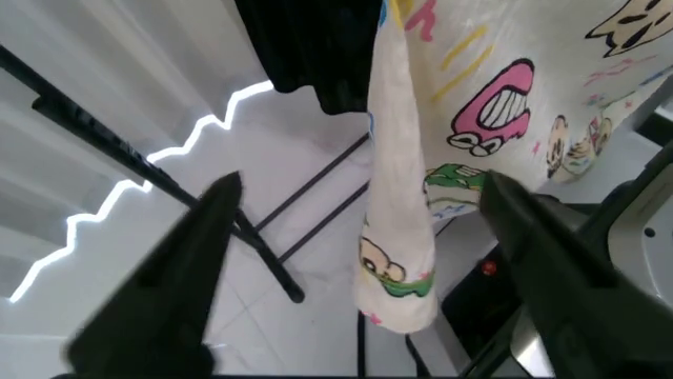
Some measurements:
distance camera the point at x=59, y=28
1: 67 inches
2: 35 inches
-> 2
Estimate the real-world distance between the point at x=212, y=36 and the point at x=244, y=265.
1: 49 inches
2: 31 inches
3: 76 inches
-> 2
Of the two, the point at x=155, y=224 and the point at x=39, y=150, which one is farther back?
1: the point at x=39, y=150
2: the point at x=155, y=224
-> 2
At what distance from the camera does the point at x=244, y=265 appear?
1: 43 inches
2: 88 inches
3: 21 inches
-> 1
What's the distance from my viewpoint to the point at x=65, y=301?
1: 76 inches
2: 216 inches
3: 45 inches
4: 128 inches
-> 3
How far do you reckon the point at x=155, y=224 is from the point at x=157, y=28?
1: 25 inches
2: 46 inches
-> 1
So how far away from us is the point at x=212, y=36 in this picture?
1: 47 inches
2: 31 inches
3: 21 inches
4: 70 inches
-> 1
